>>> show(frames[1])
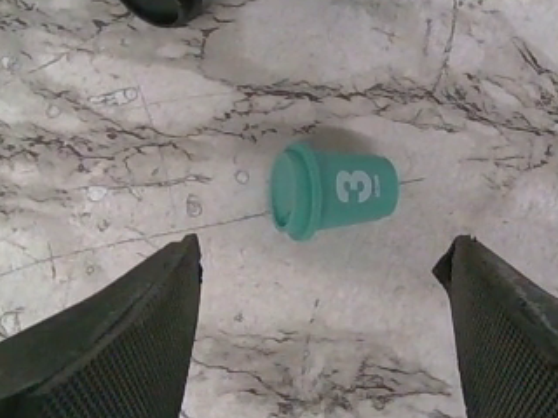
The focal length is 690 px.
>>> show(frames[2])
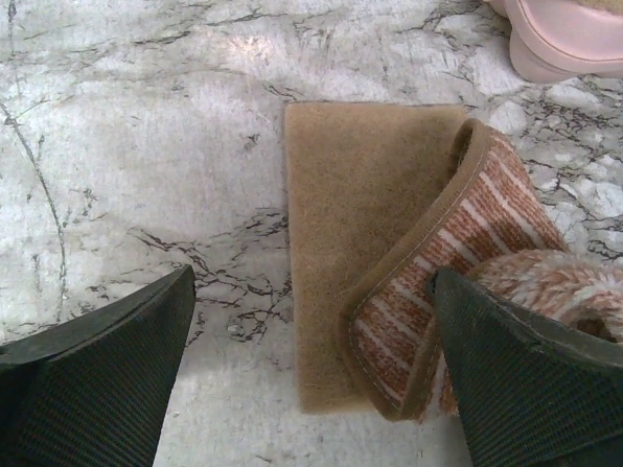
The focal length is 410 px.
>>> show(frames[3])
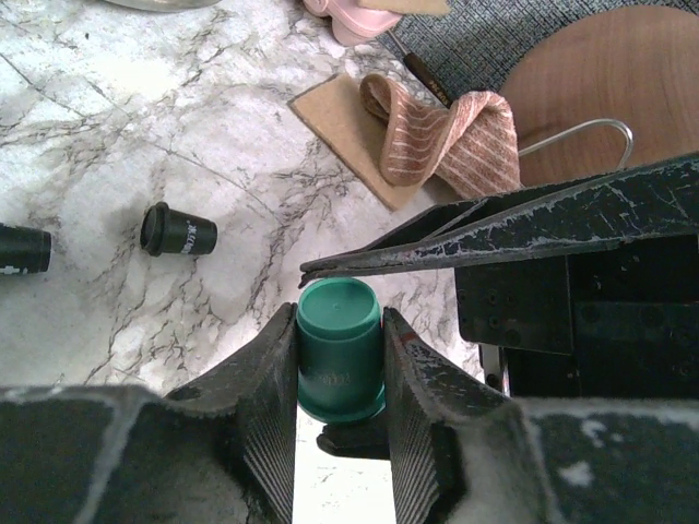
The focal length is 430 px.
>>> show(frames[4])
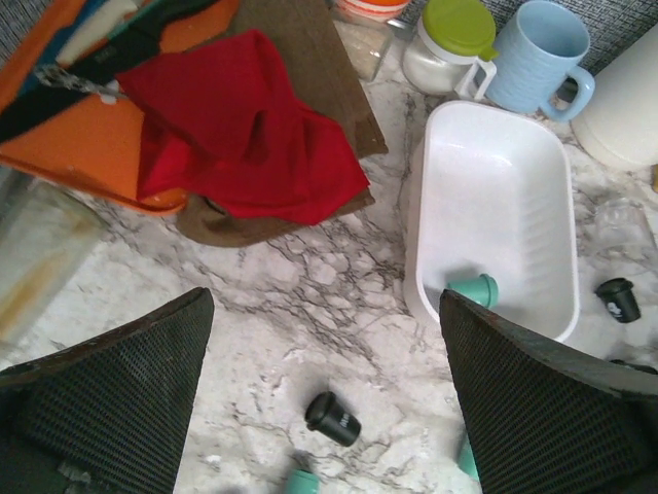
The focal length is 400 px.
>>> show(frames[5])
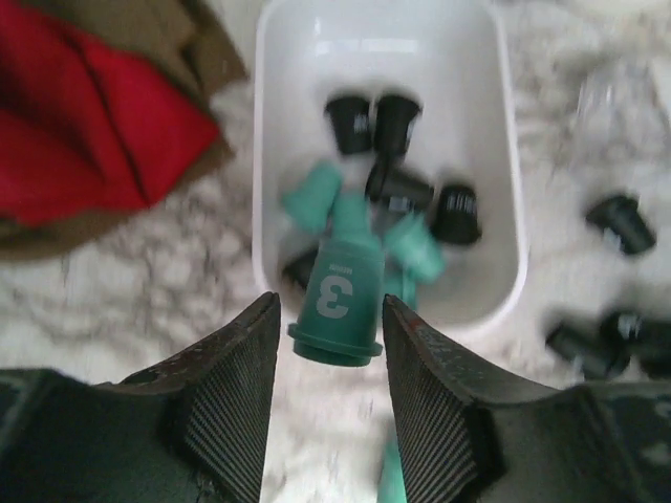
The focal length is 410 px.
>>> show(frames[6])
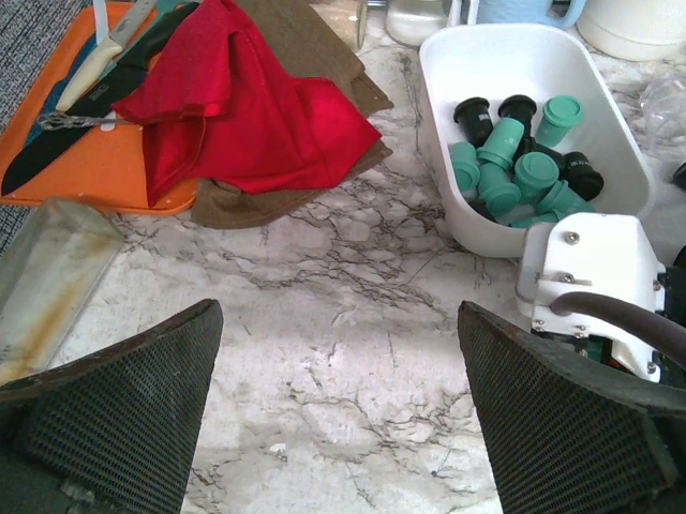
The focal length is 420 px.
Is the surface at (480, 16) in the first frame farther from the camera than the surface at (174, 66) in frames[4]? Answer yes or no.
no

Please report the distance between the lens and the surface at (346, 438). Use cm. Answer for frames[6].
approx. 30.0 cm

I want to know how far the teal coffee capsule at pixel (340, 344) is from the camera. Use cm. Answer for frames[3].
approx. 12.3 cm

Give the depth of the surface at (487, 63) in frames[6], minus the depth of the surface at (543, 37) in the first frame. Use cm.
14.5 cm

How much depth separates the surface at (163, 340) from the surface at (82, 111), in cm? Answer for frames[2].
approx. 8.8 cm

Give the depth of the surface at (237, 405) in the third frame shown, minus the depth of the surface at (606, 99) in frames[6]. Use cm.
-30.2 cm

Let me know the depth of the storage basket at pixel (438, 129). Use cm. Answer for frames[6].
approx. 35.0 cm

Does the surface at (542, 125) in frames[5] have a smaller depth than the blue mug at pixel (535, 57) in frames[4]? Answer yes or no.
yes

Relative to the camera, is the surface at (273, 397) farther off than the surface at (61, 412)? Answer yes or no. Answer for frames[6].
yes

